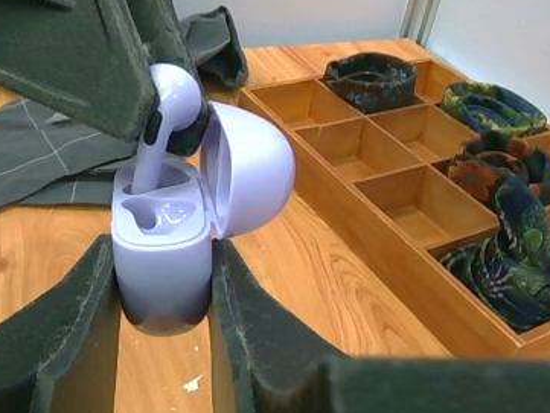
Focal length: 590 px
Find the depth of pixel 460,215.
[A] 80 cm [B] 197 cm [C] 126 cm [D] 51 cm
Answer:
D
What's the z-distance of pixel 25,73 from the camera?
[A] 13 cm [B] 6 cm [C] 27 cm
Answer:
A
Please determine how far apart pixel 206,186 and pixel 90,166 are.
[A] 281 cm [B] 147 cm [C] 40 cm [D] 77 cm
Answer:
C
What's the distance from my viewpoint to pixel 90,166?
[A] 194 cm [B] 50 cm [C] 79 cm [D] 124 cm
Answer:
B
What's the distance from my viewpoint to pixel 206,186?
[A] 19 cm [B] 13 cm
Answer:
B
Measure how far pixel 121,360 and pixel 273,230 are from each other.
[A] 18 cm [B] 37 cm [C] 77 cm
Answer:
A
